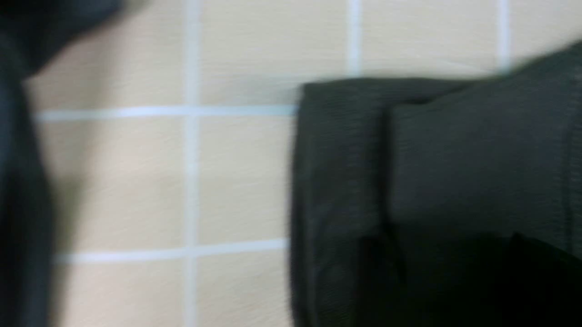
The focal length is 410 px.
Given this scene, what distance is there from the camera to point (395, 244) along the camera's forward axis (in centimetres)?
12.5

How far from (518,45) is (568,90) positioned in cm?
2.2

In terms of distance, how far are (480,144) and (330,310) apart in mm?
68

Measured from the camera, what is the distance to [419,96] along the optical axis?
0.125 meters

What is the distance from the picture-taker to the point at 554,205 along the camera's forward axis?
5.09 inches

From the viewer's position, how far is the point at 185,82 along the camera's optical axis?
0.408ft

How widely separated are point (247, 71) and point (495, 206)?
87mm

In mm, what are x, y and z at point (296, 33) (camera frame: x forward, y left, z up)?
(130, -1, 43)

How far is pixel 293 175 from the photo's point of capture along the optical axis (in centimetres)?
12.1

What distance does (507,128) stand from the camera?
0.128 metres

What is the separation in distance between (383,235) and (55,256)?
0.102 m

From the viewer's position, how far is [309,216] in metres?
0.121

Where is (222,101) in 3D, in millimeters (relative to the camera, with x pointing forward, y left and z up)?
(123, 21, 20)

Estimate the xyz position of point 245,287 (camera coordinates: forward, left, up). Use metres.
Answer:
(0.122, 0.014, -0.035)

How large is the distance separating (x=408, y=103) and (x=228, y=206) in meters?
0.063

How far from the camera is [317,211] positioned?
0.121 meters

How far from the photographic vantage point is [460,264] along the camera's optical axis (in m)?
0.126
